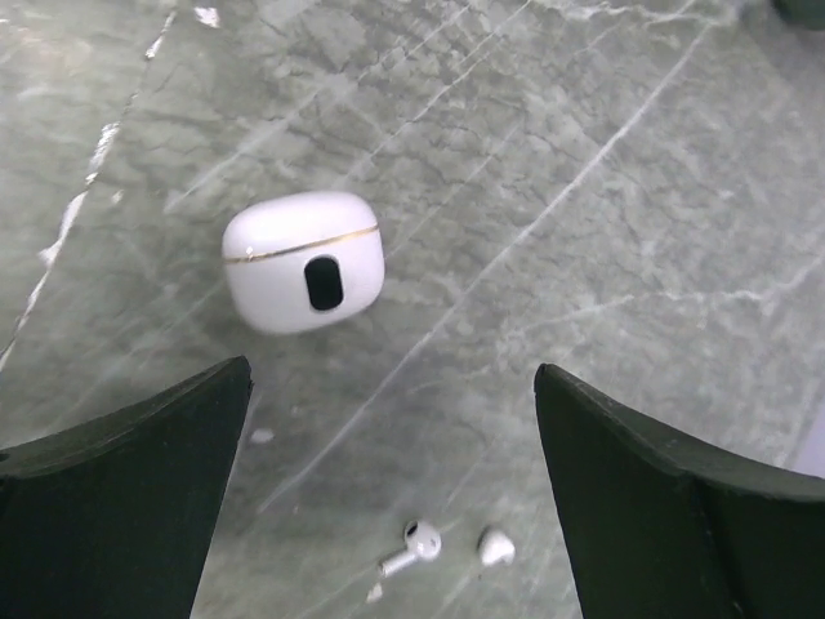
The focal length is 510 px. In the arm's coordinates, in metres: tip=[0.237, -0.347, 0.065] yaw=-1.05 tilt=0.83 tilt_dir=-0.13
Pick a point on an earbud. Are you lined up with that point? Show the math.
Earbud: pixel (422, 540)
Where the gripper would land if lowered vertically: (317, 328)
Offset right in the picture ≈ 0.043 m
Offset up in the picture ≈ -0.106 m
Picture right, in the arm's axes = (cos(yaw), sin(yaw)) = (cos(-1.05), sin(-1.05)) = (0.498, -0.867)
Picture up, in the arm's axes = (-sin(yaw), cos(yaw)) = (0.867, 0.498)
Move = offset right × picture right + offset up × picture up = 0.043 × (0.498, -0.867) + (-0.106) × (0.867, 0.498) = (-0.070, -0.090) m
Goal = tip + move = (0.237, -0.347) + (-0.070, -0.090) = (0.167, -0.437) m
Distance to move = √((-0.070)² + (-0.090)²) = 0.114 m
Lined up (within 0.02 m)? 0.114 ≥ 0.02, so no
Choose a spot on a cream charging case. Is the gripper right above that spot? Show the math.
Cream charging case: pixel (302, 254)
Where the gripper would land if lowered vertically: (317, 328)
Offset right in the picture ≈ -0.015 m
Offset up in the picture ≈ 0.033 m
Picture right, in the arm's axes = (cos(yaw), sin(yaw)) = (cos(-1.05), sin(-1.05)) = (0.498, -0.867)
Picture up, in the arm's axes = (-sin(yaw), cos(yaw)) = (0.867, 0.498)
Move = offset right × picture right + offset up × picture up = -0.015 × (0.498, -0.867) + 0.033 × (0.867, 0.498) = (0.021, 0.029) m
Goal = tip + move = (0.237, -0.347) + (0.021, 0.029) = (0.258, -0.318) m
Distance to move = √(0.021² + 0.029²) = 0.036 m
Lined up (within 0.02 m)? 0.036 ≥ 0.02, so no
